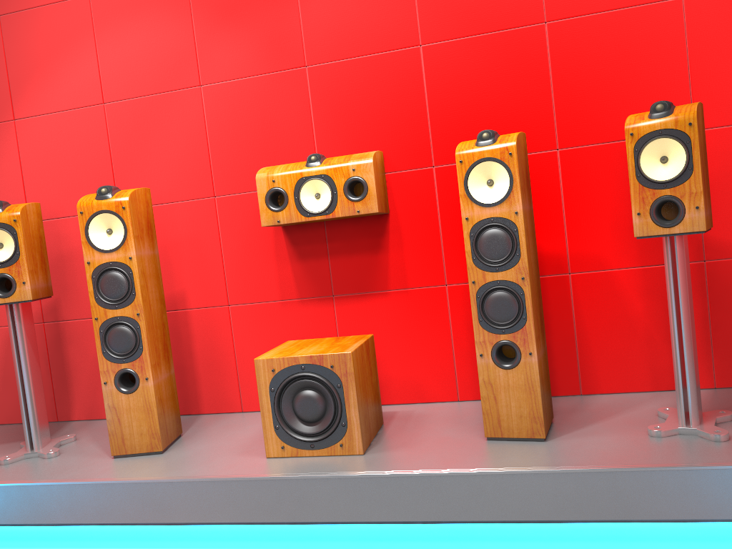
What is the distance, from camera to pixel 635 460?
1866 millimetres

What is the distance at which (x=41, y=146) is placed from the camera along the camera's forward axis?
3060 mm

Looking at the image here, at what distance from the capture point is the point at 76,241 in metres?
3.06

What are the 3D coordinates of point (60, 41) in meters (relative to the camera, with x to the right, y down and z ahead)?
(-1.44, -1.10, 2.99)

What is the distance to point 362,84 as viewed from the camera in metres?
2.69

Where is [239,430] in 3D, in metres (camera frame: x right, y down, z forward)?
(-0.53, 0.65, 2.64)

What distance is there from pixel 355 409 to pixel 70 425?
1.68 metres

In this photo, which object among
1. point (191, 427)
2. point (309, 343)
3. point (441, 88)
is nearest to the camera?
point (309, 343)

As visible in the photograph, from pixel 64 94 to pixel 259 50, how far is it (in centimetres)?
100

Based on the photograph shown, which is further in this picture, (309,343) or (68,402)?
(68,402)

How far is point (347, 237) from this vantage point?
2754 mm

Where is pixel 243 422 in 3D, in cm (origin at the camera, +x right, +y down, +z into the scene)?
(-53, 65, 276)

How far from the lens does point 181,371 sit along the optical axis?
9.81 ft

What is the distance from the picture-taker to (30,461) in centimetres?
255

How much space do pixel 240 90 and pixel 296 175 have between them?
1.87 ft

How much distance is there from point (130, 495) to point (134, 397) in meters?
0.39

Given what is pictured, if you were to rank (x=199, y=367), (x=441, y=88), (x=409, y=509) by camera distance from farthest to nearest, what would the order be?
(x=199, y=367), (x=441, y=88), (x=409, y=509)

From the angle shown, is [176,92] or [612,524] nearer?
[612,524]

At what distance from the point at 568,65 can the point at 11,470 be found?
2691 mm

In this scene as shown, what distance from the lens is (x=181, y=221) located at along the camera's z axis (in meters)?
2.93

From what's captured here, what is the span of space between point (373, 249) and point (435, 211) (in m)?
0.31

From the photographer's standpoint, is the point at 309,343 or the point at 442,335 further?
the point at 442,335

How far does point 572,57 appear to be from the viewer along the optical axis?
2.49 meters
